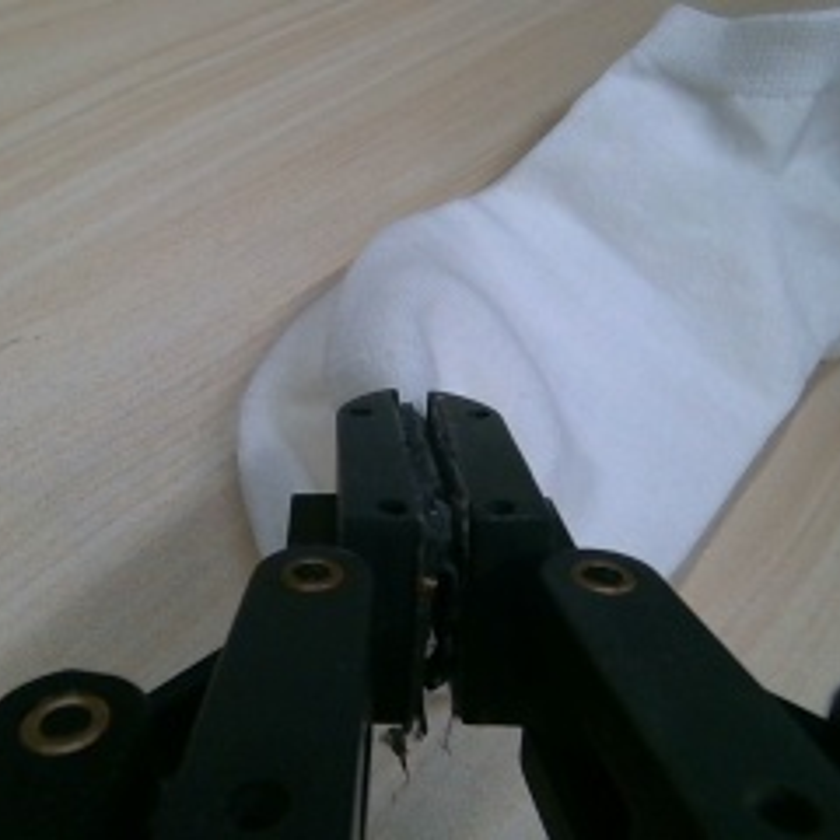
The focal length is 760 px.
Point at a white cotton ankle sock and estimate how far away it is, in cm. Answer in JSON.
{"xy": [624, 295], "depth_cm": 16.6}
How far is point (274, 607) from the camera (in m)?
0.065
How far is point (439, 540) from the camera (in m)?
0.081
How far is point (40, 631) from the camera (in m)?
0.115
